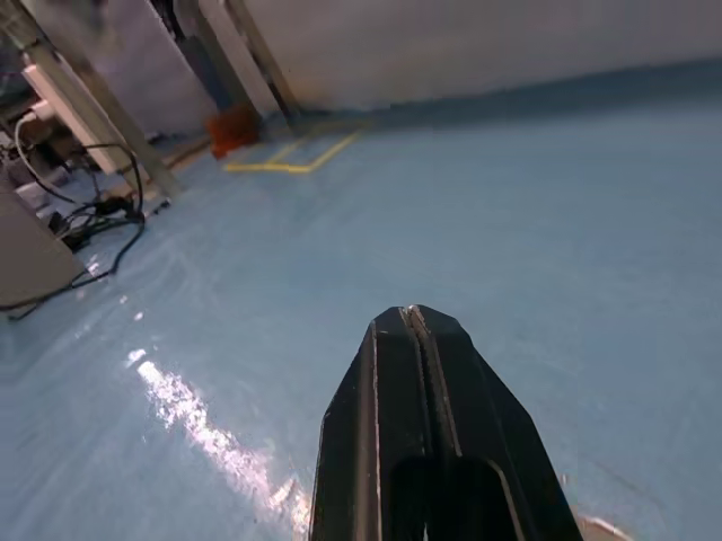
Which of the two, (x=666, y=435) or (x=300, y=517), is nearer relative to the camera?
(x=666, y=435)

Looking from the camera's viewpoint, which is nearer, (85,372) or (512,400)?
(512,400)

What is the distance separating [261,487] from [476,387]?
0.664 feet

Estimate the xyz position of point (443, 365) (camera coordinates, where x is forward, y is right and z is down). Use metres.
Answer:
(0.072, 0.014, 0.015)

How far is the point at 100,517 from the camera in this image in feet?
0.849

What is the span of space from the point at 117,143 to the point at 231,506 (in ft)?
1.936

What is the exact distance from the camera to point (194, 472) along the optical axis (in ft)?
0.843

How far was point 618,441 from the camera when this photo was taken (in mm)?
184

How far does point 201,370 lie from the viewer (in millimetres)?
334

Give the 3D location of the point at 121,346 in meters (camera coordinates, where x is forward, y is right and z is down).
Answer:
(0.410, -0.218, 0.070)

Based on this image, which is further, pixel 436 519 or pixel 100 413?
pixel 100 413

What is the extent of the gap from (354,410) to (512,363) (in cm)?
18.6

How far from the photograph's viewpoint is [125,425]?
318mm

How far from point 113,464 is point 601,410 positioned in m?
0.292

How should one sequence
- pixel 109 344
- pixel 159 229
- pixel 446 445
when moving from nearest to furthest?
pixel 446 445, pixel 109 344, pixel 159 229

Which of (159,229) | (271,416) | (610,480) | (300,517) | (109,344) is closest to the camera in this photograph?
(610,480)

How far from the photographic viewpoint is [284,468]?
23.7 centimetres

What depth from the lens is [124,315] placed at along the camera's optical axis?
45.6cm

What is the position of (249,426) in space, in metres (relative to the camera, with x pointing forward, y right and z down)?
(0.270, -0.065, 0.095)

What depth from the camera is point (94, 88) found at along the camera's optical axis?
619 millimetres

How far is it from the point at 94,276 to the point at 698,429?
2.028 feet

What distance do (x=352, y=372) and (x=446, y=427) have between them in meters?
0.021

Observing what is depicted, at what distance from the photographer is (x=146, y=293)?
47.6 centimetres
